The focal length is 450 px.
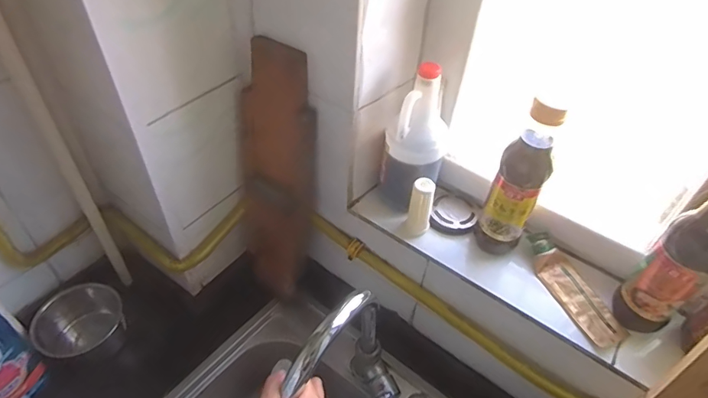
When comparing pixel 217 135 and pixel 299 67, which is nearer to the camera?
pixel 299 67

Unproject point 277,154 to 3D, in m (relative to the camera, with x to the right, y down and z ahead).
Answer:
(-0.119, -0.070, 0.710)

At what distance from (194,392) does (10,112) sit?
1.640 feet

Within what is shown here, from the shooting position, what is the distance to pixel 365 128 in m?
0.628

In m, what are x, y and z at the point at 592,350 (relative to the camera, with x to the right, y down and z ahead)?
(0.294, 0.187, 0.560)

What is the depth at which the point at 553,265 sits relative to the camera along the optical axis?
638 mm

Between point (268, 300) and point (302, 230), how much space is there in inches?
6.94

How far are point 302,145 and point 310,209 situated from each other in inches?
4.50

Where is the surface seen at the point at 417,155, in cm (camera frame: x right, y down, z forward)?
(8.6, -5.9, 62.0)

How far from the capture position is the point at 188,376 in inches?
30.17

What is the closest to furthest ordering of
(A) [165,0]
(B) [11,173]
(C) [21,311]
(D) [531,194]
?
(A) [165,0], (D) [531,194], (B) [11,173], (C) [21,311]

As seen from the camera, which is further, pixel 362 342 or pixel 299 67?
pixel 362 342

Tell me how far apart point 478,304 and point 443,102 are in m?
0.373

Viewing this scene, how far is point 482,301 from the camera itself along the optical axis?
79.9 cm

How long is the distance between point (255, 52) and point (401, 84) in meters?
0.204

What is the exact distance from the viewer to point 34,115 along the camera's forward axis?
63.3 cm

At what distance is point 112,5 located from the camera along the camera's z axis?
476 mm

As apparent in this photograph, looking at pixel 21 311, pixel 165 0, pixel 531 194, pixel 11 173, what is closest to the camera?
pixel 165 0

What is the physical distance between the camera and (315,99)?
0.615 meters

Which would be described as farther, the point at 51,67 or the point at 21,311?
the point at 21,311

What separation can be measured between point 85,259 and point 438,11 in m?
0.721

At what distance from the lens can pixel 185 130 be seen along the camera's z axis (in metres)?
0.625

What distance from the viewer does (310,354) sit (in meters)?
0.458
